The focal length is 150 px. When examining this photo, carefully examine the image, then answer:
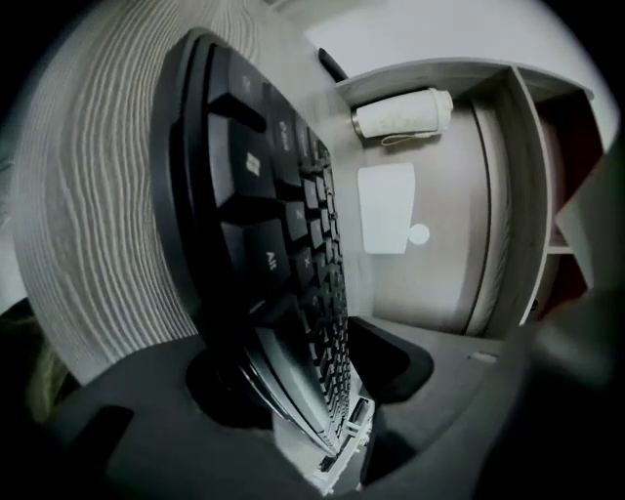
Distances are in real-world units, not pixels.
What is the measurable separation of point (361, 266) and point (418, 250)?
0.541 feet

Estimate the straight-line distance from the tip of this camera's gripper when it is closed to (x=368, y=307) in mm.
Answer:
292

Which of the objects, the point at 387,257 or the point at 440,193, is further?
the point at 387,257

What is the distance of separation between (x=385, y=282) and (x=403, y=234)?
18.4cm

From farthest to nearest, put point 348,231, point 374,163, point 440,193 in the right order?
point 374,163 > point 440,193 > point 348,231

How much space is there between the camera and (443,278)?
288mm

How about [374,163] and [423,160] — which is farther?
[374,163]

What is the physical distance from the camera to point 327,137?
6.54 inches

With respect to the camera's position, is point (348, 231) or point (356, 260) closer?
point (348, 231)

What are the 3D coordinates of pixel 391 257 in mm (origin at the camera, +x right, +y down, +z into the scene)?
(199, 23, 354)

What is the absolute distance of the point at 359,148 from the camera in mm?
277

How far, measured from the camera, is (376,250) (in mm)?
286

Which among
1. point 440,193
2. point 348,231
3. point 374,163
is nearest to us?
point 348,231

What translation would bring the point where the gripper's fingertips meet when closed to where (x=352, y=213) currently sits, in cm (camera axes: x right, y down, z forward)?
(5.4, -11.0, 12.0)

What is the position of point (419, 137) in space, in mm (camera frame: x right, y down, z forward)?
(216, -228, 220)

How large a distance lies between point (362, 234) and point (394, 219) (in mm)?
65

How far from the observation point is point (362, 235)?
27.8cm

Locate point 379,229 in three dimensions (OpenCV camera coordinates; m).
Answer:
(0.123, -0.036, 0.261)

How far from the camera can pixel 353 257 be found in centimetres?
23.7

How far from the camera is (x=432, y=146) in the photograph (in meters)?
0.23

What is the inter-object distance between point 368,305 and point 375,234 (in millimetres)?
186

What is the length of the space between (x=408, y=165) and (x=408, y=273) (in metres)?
0.26

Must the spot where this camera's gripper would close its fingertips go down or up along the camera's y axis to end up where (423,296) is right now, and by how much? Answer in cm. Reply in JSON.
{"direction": "down", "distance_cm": 7.4}

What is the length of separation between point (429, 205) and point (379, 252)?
6.42 inches

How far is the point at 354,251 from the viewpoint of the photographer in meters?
0.24

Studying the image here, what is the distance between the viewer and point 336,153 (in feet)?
0.61
